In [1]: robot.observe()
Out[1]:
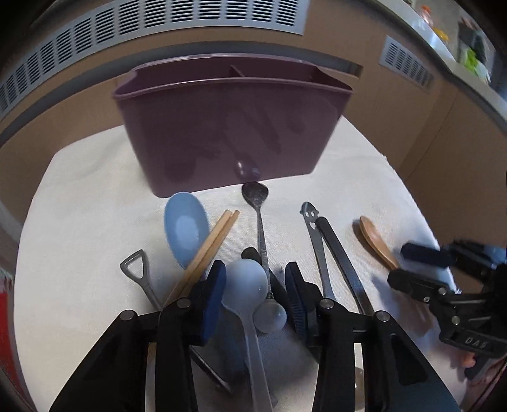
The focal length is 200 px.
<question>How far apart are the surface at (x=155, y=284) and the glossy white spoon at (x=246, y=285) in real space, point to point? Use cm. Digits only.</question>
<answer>6.7</answer>
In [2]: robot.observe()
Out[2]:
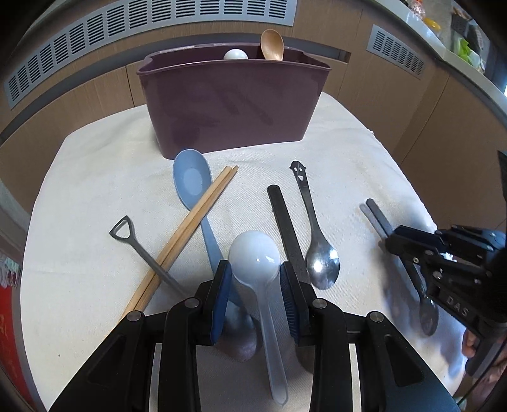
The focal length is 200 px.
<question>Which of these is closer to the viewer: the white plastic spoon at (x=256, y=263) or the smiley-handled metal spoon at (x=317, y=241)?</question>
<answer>white plastic spoon</answer>
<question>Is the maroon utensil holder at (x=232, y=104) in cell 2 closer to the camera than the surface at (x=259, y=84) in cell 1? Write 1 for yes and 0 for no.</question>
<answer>0</answer>
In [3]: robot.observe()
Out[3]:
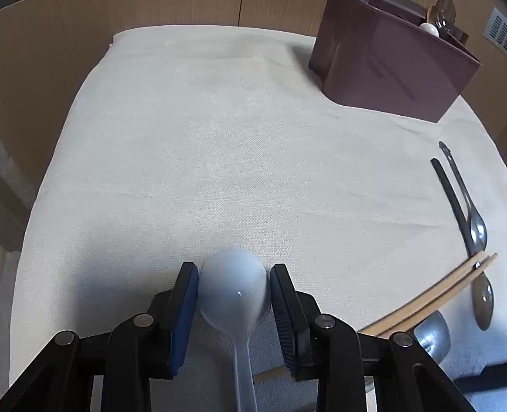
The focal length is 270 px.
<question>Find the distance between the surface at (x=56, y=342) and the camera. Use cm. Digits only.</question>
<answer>5.7</answer>
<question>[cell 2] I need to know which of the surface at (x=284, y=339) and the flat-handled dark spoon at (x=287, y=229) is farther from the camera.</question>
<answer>flat-handled dark spoon at (x=287, y=229)</answer>
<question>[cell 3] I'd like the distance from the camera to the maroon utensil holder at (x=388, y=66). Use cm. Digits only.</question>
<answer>19.7</answer>
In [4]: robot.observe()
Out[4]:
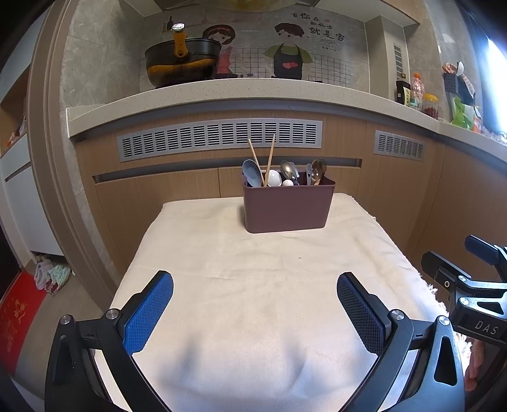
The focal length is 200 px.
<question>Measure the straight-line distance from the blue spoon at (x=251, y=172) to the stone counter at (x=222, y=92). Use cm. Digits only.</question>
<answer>22.0</answer>
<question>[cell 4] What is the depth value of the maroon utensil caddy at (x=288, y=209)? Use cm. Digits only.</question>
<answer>38.0</answer>
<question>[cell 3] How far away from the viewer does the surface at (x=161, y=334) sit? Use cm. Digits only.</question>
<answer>7.1</answer>
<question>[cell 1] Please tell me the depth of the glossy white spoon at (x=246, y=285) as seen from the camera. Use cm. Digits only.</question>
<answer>11.5</answer>
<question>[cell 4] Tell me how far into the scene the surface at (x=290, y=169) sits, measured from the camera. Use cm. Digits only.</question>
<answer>41.7</answer>
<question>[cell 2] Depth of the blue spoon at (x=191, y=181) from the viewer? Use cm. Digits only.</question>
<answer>16.4</answer>
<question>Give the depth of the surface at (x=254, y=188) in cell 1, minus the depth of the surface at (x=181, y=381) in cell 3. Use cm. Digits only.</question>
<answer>8.3</answer>
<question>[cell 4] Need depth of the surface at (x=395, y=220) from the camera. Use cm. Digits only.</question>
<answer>66.4</answer>
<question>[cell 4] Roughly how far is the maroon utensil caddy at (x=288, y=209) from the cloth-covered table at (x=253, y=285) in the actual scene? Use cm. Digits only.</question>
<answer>16.7</answer>
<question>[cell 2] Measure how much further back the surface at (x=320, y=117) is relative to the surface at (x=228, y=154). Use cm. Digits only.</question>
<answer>6.6</answer>
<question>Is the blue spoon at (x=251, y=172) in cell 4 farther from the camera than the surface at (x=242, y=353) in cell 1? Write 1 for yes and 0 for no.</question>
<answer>1</answer>
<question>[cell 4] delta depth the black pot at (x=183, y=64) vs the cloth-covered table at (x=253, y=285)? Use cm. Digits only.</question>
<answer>20.2</answer>
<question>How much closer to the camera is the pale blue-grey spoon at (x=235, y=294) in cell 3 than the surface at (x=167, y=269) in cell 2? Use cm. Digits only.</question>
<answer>2.2</answer>
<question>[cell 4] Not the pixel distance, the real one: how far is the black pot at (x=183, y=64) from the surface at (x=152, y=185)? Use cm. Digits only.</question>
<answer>43.3</answer>
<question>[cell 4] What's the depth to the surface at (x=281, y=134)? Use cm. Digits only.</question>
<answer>48.7</answer>
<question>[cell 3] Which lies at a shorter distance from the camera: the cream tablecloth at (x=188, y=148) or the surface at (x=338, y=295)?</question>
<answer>surface at (x=338, y=295)</answer>
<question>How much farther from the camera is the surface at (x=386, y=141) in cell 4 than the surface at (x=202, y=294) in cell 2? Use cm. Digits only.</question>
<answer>41.9</answer>
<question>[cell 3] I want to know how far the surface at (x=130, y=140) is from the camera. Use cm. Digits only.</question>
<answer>17.1</answer>
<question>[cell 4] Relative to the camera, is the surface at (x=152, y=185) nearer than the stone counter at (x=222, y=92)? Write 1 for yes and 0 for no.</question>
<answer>0</answer>
